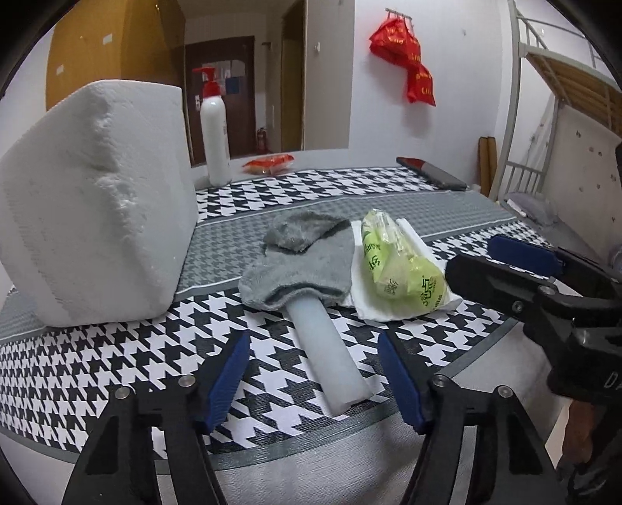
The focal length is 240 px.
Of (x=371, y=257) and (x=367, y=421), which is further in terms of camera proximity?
(x=371, y=257)

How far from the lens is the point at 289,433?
0.099 meters

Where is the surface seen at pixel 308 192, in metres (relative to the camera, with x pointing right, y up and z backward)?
(-0.006, 0.106, -0.315)

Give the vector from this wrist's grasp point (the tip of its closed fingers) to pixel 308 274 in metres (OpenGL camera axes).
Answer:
(-0.003, 0.032, -0.029)

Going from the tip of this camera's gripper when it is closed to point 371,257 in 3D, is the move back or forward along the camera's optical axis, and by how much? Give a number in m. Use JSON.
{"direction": "forward", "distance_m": 0.032}

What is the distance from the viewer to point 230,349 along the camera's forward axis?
3.80 inches

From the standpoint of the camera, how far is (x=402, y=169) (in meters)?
0.437

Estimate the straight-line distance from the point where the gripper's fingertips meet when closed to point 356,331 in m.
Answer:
0.034

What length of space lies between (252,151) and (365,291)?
3915 mm

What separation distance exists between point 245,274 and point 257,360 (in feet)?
0.200

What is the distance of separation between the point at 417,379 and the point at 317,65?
1.970m

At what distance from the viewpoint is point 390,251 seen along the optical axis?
0.151m

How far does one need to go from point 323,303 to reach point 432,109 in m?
1.763

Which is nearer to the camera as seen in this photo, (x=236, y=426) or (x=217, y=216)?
(x=236, y=426)

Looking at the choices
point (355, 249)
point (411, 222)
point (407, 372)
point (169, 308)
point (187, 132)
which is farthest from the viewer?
point (187, 132)

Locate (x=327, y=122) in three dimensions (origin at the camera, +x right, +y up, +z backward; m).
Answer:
(0.099, 1.023, -1.427)

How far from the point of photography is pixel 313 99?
1505 mm

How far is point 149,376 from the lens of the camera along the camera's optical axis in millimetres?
114

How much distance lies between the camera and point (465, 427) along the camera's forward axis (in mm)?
91

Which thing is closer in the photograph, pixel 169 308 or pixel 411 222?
pixel 169 308

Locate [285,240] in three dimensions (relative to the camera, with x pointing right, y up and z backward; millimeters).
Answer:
(-22, 24, -192)

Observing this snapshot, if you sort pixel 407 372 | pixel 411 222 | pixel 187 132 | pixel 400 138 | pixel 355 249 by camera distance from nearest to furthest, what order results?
pixel 407 372, pixel 355 249, pixel 411 222, pixel 400 138, pixel 187 132

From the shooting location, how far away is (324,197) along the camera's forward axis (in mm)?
303

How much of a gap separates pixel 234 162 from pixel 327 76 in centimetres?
136.0

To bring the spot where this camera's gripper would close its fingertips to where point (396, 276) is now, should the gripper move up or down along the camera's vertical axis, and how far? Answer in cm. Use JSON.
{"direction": "up", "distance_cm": 3.1}

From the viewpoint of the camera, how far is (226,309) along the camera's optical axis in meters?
0.160

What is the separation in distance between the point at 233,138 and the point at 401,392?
12.953 ft
